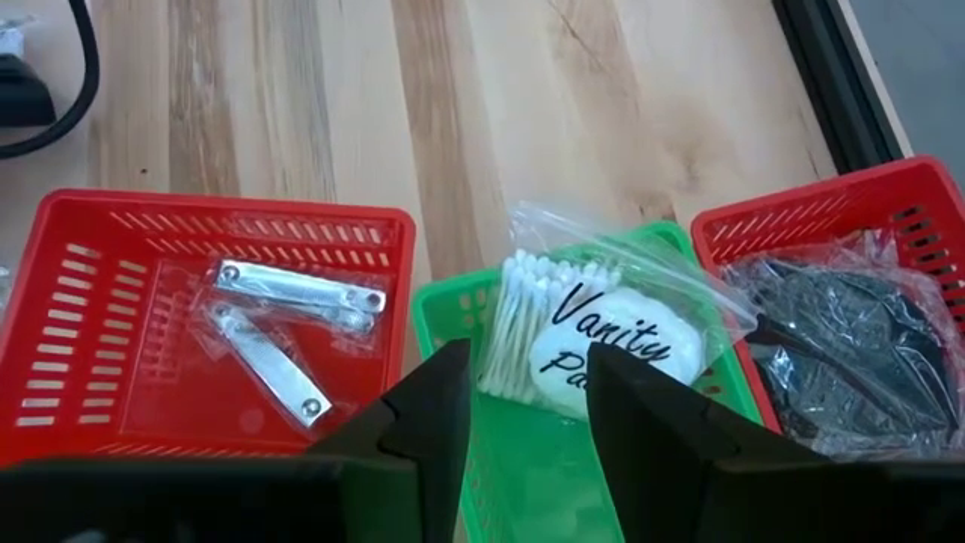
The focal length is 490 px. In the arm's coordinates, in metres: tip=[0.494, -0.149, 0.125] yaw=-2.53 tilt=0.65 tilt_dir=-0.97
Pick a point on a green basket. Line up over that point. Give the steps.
Green basket: at (451, 308)
Going straight down, the gripper lands at: (504, 388)
Offset right in the picture: about -0.023 m
Offset up in the picture: about 0.030 m
Picture right, in the arm's axes = (cos(yaw), sin(yaw)) = (cos(-2.53), sin(-2.53)) = (-0.819, -0.574)
Picture up, in the arm's axes = (-sin(yaw), cos(yaw)) = (0.574, -0.819)
Move = offset right * picture right + offset up * picture up = -0.023 * (-0.819, -0.574) + 0.030 * (0.574, -0.819) = (0.036, -0.011) m
New position = tip + move = (0.494, -0.149) + (0.036, -0.011) = (0.530, -0.160) m
Length of the move = sqrt(0.036^2 + (-0.011)^2) = 0.038 m
Lined up before moving (within 0.02 m)? 0.038 >= 0.02, so no
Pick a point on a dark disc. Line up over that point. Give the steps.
Dark disc: at (845, 340)
Going straight down, the gripper lands at: (504, 388)
Offset right in the picture: about 0.142 m
Offset up in the picture: about 0.019 m
Picture right, in the arm's axes = (cos(yaw), sin(yaw)) = (cos(-2.53), sin(-2.53)) = (-0.819, -0.574)
Picture up, in the arm's axes = (-sin(yaw), cos(yaw)) = (0.574, -0.819)
Move = offset right * picture right + offset up * picture up = 0.142 * (-0.819, -0.574) + 0.019 * (0.574, -0.819) = (-0.105, -0.097) m
New position = tip + move = (0.494, -0.149) + (-0.105, -0.097) = (0.389, -0.246) m
Length of the move = sqrt((-0.105)^2 + (-0.097)^2) = 0.143 m
Lined up before moving (within 0.02 m)? 0.143 >= 0.02, so no
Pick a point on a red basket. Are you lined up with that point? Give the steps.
Red basket: at (91, 302)
Going straight down, the gripper lands at: (504, 388)
Offset right in the picture: about -0.183 m
Offset up in the picture: about 0.034 m
Picture right, in the arm's axes = (cos(yaw), sin(yaw)) = (cos(-2.53), sin(-2.53)) = (-0.819, -0.574)
Picture up, in the arm's axes = (-sin(yaw), cos(yaw)) = (0.574, -0.819)
Move = offset right * picture right + offset up * picture up = -0.183 * (-0.819, -0.574) + 0.034 * (0.574, -0.819) = (0.169, 0.077) m
New position = tip + move = (0.494, -0.149) + (0.169, 0.077) = (0.663, -0.072) m
Length of the move = sqrt(0.169^2 + 0.077^2) = 0.186 m
Lined up (within 0.02 m)? 0.186 >= 0.02, so no
